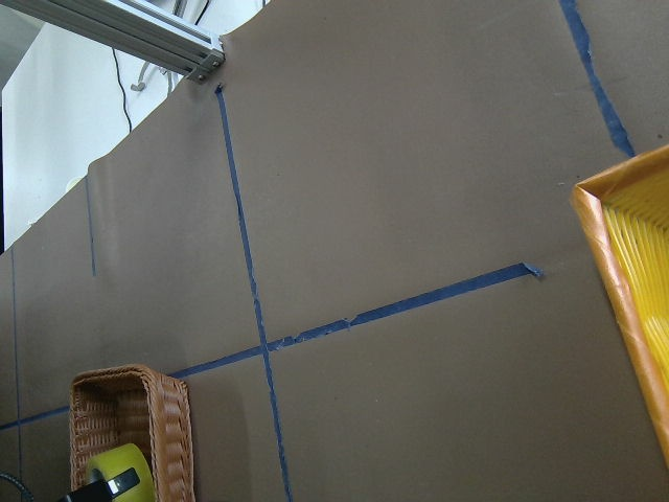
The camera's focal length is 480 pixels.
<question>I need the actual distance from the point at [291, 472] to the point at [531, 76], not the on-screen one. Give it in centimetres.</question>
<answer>44.2 centimetres</answer>
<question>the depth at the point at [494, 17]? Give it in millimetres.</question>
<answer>401 millimetres</answer>
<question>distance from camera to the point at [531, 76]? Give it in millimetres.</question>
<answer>378 millimetres</answer>
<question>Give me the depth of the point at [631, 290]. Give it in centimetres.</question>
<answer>26.8 centimetres</answer>
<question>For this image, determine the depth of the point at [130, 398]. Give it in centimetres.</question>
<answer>72.2 centimetres</answer>
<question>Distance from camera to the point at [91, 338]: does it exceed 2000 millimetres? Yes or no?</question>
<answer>no</answer>
